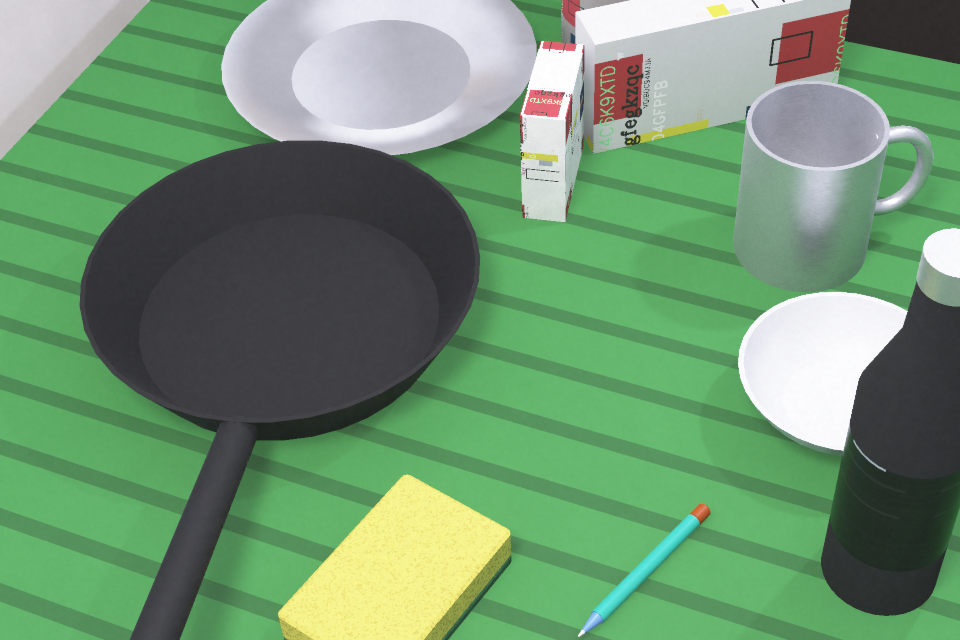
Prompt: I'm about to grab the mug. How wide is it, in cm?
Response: 9.6 cm

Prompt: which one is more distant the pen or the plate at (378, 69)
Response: The plate

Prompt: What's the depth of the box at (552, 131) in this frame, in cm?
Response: 95.6 cm

